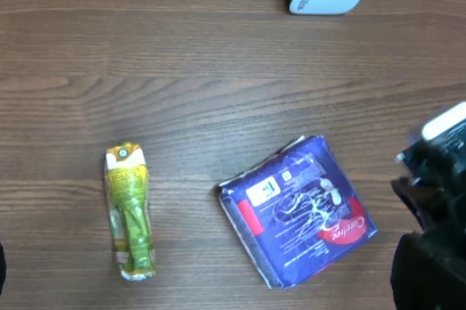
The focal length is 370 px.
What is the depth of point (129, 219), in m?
0.368
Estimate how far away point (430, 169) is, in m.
0.251
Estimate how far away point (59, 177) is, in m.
0.424
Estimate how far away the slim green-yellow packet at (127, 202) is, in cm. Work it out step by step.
Actual size ≈ 13.5 cm
Edge pixels: (123, 144), (134, 279)
Size in pixels = √((134 - 123)² + (279 - 144)²) = 135 px
Depth = focal length × actual size / size in pixels = 370 × 13.5 / 135 = 37.0 cm
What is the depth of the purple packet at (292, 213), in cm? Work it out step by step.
Actual size ≈ 13.0 cm
Edge pixels: (243, 243), (348, 181)
Size in pixels = √((348 - 243)² + (243 - 181)²) = 122 px
Depth = focal length × actual size / size in pixels = 370 × 13.0 / 122 = 39.4 cm
